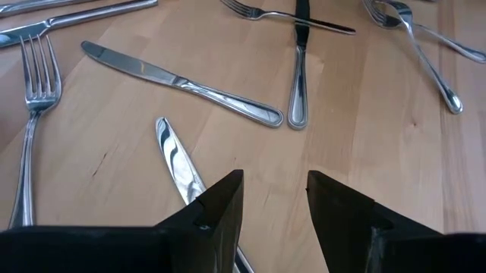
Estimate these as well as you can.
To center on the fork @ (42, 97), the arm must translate left.
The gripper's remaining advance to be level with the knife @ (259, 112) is 5 inches.
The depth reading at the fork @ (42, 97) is 9 inches.
